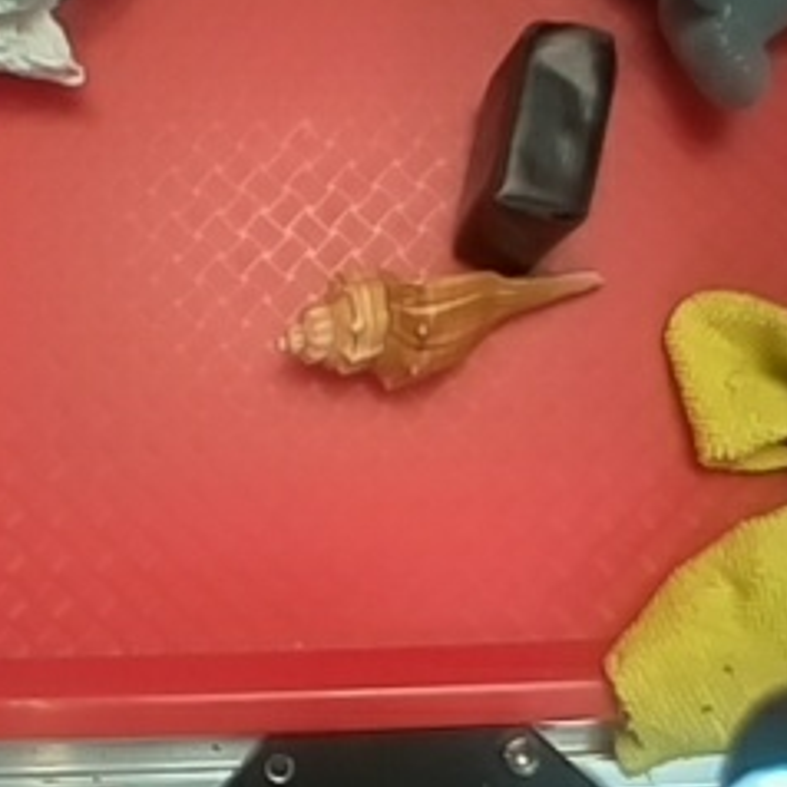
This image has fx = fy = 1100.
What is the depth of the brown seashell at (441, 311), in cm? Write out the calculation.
Actual size ≈ 2.4 cm
Edge pixels: (441, 276), (441, 375)
Apparent size = 375 − 276 = 99 px
Distance = focal length × actual size ÷ apparent size = 1100 × 2.4 ÷ 99 = 26.7 cm
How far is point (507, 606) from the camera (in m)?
0.28
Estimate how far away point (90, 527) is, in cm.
27.7
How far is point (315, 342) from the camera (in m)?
0.27
